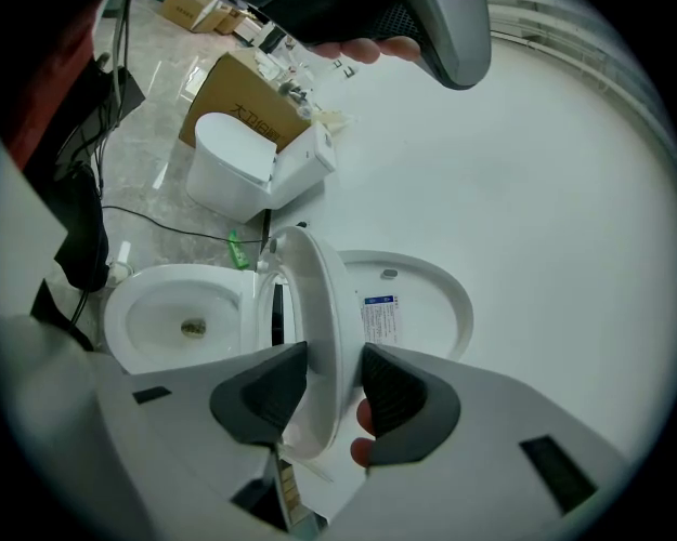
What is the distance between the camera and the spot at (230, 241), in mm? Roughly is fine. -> 888
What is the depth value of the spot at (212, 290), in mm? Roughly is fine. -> 461
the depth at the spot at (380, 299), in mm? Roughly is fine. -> 446
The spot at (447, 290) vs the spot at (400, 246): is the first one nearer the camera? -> yes
